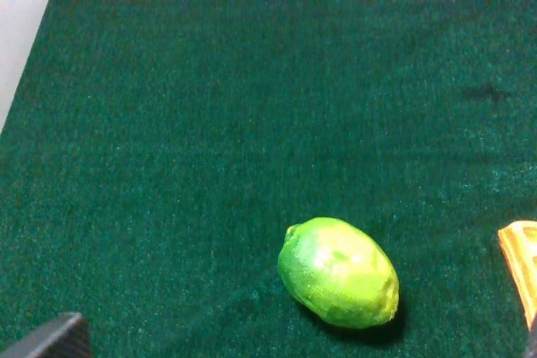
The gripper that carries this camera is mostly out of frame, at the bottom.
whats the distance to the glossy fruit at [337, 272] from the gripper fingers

~0.209 m

